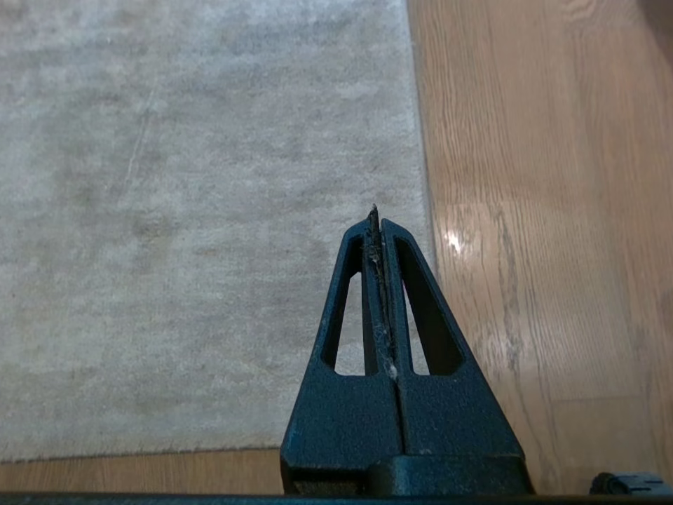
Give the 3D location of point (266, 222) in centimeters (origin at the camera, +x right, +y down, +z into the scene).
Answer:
(-11.0, -4.5, 70.5)

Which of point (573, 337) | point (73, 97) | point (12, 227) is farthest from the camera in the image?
point (73, 97)

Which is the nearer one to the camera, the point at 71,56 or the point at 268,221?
the point at 268,221

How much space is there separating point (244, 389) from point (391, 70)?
0.56 metres

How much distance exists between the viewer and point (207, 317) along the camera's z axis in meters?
0.67

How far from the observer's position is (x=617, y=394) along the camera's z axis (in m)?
0.63

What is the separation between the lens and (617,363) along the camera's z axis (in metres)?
0.64

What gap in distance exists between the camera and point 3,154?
0.75 metres

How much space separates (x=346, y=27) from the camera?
2.597 feet

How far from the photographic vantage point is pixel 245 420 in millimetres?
630

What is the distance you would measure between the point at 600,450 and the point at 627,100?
0.55 metres

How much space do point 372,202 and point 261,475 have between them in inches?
16.47

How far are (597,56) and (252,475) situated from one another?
862 millimetres

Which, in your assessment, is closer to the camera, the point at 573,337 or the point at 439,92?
the point at 573,337

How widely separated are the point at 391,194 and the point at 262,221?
20.4 centimetres

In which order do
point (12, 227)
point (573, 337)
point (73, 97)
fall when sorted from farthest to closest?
point (73, 97) → point (12, 227) → point (573, 337)

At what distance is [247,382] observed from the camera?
2.114 feet

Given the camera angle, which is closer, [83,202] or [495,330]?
[495,330]

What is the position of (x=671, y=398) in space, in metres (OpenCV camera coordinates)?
(0.469, 0.205, 0.627)

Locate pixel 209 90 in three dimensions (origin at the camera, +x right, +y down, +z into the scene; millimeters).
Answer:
(-215, -272, 768)

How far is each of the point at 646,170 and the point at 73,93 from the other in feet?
3.11

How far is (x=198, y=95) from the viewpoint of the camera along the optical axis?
0.77m

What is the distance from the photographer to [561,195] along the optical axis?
709 millimetres
